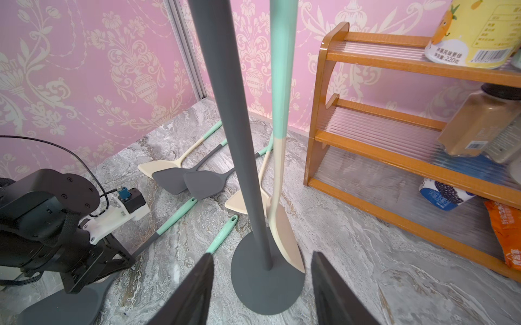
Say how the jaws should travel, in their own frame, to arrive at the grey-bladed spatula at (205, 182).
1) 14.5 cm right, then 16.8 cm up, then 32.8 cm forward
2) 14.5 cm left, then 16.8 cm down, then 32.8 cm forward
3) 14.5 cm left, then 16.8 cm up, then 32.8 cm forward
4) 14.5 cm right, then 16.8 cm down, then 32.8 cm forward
2
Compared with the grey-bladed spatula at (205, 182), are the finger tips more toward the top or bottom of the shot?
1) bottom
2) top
1
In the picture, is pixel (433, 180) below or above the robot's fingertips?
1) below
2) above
2
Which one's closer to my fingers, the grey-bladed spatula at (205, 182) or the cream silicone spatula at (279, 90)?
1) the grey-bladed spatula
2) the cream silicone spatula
2
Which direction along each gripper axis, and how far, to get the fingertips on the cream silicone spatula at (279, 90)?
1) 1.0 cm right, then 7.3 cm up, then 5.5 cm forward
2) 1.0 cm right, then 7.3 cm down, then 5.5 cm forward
1
